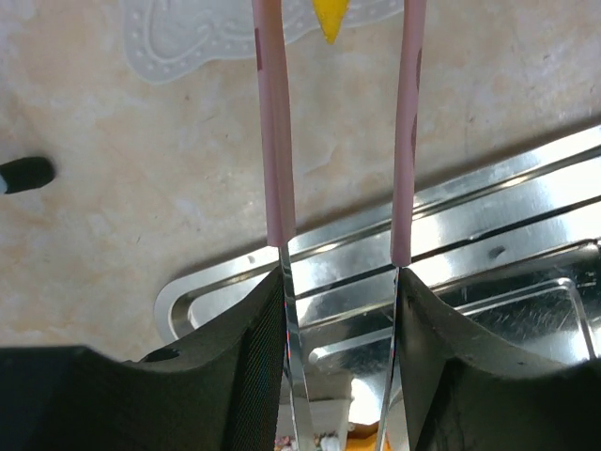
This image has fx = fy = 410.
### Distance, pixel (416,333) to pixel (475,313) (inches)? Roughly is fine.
About 6in.

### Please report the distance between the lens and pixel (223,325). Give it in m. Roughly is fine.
About 0.09m.

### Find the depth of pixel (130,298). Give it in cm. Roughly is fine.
About 30cm.

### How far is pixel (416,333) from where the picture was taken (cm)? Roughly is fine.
About 11cm.

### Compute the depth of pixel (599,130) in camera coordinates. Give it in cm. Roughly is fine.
About 19cm.

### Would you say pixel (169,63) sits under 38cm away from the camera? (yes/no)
Yes.

